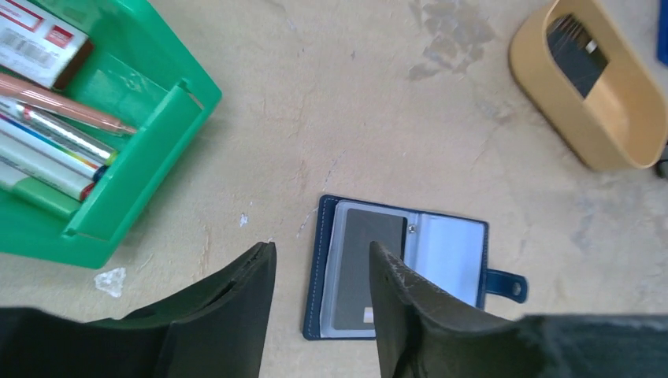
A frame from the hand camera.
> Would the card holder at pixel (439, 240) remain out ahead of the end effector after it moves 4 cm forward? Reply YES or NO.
YES
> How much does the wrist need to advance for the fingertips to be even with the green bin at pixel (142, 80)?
11.4 cm
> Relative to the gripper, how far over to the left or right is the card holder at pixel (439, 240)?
8.8 cm right
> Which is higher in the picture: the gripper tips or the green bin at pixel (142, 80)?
the green bin at pixel (142, 80)
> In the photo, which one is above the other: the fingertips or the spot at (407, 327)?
the fingertips
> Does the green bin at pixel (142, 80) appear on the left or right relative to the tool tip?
left
